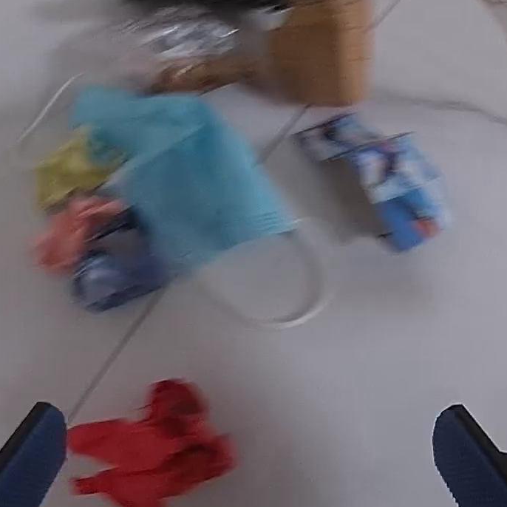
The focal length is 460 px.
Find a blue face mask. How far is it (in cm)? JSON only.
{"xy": [193, 179], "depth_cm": 21.7}
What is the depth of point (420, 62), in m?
0.307
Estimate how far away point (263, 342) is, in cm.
21.6
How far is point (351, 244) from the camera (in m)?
0.241
